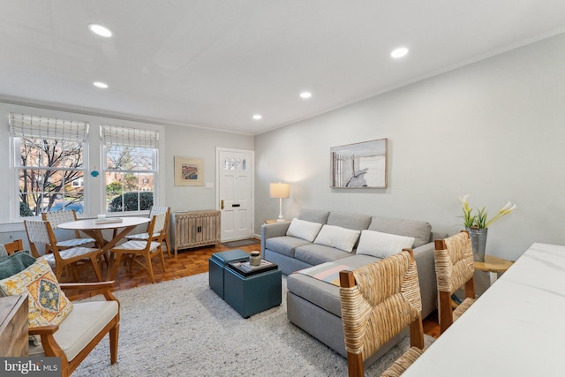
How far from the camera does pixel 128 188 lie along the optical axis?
449cm

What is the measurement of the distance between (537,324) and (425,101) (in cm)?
263

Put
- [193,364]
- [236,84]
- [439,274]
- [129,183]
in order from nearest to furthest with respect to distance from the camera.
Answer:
[439,274] < [193,364] < [236,84] < [129,183]

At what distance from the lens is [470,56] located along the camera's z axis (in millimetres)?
2385

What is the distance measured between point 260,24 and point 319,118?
7.99 ft

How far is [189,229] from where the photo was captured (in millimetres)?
4621

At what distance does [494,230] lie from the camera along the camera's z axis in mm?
2348

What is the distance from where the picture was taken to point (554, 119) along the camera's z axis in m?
2.03

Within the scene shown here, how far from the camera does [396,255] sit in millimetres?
1106

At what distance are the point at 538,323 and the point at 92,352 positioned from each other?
106 inches

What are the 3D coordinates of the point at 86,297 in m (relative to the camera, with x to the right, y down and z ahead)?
(-2.24, 1.25, 2.75)

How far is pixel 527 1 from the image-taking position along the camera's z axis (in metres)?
1.67

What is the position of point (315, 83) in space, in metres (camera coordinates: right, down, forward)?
(0.41, -1.31, 3.01)

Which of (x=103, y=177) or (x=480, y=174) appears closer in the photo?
(x=480, y=174)

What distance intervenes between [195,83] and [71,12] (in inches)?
52.1

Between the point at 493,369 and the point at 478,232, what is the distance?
1.95 meters

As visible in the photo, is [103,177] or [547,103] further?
[103,177]

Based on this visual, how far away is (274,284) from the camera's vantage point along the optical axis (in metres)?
2.51

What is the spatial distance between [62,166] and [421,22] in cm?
519

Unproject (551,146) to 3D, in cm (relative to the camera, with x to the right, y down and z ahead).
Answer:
(228, -36, 204)

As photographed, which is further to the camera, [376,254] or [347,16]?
[376,254]

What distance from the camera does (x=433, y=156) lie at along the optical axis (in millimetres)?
2773

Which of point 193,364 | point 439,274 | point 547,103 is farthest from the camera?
point 547,103
